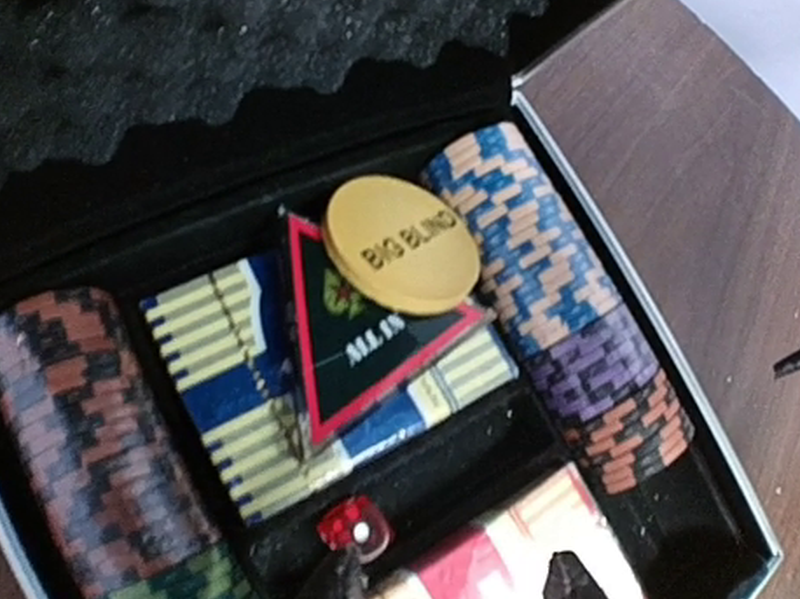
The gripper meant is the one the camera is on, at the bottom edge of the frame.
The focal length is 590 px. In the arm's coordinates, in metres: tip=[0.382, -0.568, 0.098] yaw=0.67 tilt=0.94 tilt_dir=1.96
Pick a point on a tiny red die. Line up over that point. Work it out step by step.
Tiny red die: at (353, 528)
Where the gripper would land: (372, 564)
Error right in the picture ~ -0.006 m
Error up in the picture ~ 0.010 m
Picture right, in the arm's axes = (cos(yaw), sin(yaw)) = (cos(0.67), sin(0.67)) = (0.784, 0.621)
Picture up, in the arm's axes = (-sin(yaw), cos(yaw)) = (-0.621, 0.784)
Move = error right * picture right + error up * picture up = -0.006 * (0.784, 0.621) + 0.010 * (-0.621, 0.784) = (-0.011, 0.004) m
New position = tip + move = (0.382, -0.568) + (-0.011, 0.004) = (0.371, -0.564) m
Distance to move = sqrt((-0.011)**2 + 0.004**2) = 0.012 m
Lined up to begin with (within 0.02 m)? 0.012 < 0.02, so yes
